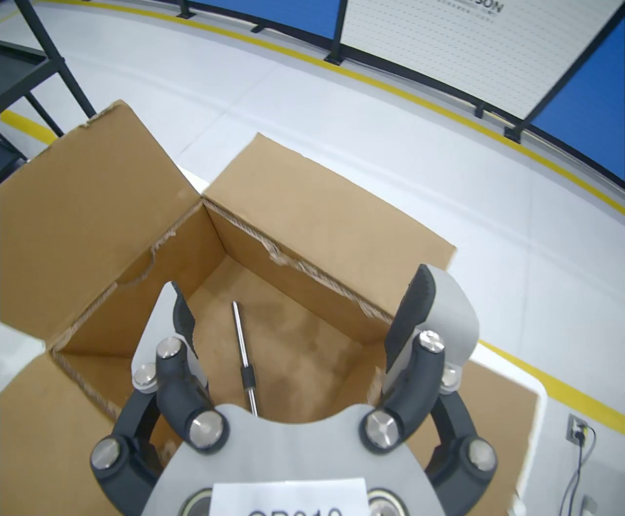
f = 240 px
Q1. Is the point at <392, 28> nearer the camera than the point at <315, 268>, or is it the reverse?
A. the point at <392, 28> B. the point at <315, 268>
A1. B

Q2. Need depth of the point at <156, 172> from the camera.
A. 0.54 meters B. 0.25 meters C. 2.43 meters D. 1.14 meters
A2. B

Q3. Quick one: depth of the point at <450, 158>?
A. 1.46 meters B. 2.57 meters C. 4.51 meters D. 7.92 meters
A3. A

